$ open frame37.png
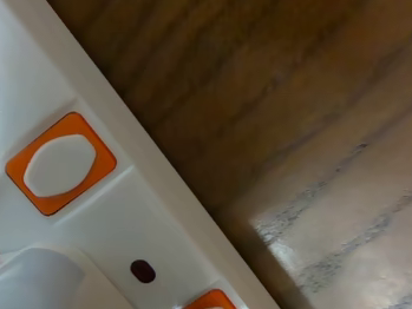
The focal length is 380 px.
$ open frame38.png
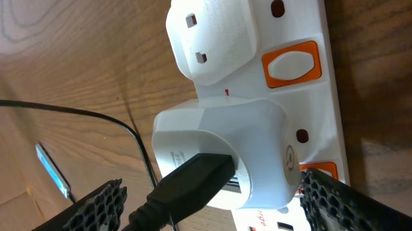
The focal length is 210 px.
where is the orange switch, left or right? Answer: right
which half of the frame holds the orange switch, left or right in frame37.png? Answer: left
